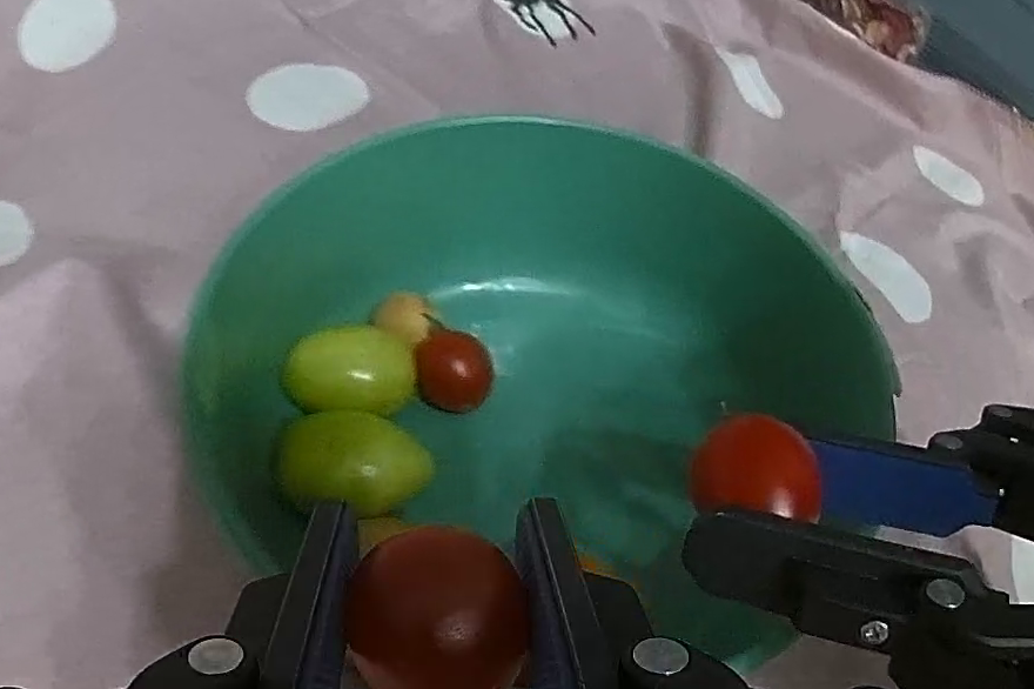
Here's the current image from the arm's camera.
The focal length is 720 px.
Edge to edge, the dark red round fruit at 448,363 spans 2.7 centimetres.
The scene depth at the dark red round fruit at 448,363 is 25.5 centimetres.
Of the round green plastic bowl at 637,295 and the dark red tomato at 435,603, the camera is farther from the round green plastic bowl.
